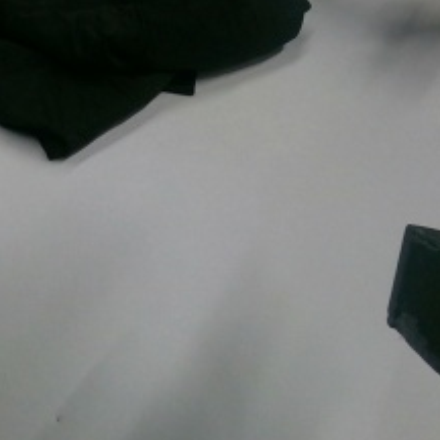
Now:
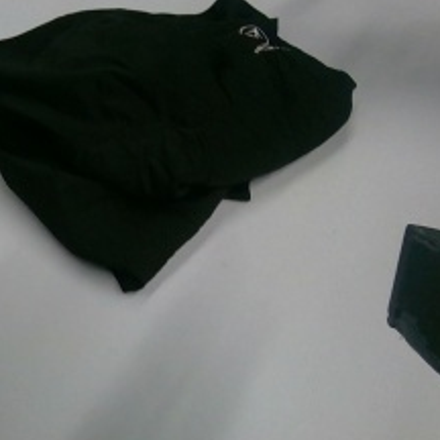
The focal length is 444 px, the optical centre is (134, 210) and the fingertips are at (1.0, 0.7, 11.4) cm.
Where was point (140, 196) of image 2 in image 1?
[72, 61]
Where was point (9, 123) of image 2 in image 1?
out of view
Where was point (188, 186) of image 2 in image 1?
[123, 56]
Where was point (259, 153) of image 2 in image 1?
[203, 41]
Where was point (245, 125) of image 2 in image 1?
[189, 11]
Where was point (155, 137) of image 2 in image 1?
[91, 8]
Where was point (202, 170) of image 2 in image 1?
[138, 39]
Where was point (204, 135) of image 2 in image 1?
[144, 12]
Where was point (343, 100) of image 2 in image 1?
[295, 17]
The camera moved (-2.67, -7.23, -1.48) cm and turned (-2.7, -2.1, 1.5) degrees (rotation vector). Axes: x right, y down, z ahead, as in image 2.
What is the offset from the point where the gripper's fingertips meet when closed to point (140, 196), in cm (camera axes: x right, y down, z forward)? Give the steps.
Match in image 1: (72, 61)
Lens distortion: small
With the camera's turn undone = (72, 61) rotated by (2.7, 2.1, -1.5) degrees = (83, 40)
Shift in y = 40 - 196 = -156 px
Pixels from centre = 40 - 210 = -170 px
Depth = (focal length * move down - pixels from centre * move ahead) / shift = (444 * (-7.23) - (-170) * (-1.48)) / (-156) = (-3210.12 - 251.6) / (-156) = -3461.72 / (-156) = 22.2 cm
Right of the camera = (x - centre x) * depth / focal length = (140 - 134) * 22.2 / 444 = 0.3 cm
Down from the camera = (y - centre y) * depth / focal length = (196 - 210) * 22.2 / 444 = -0.7 cm
From the fingertips = (right, down, depth) - fingertips = (0.3, -0.7, 22.2) - (1.0, 0.7, 11.4) = (-0.7, -1.4, 10.8) cm
Between the fingers? no
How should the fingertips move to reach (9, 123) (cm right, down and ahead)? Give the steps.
Match in image 1: out of view, so can't triangulate
Estimated depth: about 24.4 cm
Right of the camera = (x - centre x) * depth / focal length = (9 - 134) * 24.4 / 444 = -6.9 cm
Down from the camera = (y - centre y) * depth / focal length = (123 - 210) * 24.4 / 444 = -4.8 cm
From the fingertips = (right, down, depth) - fingertips = (-6.9, -4.8, 24.4) - (1.0, 0.7, 11.4) = (-7.9, -5.5, 13.0) cm
Between the fingers? no
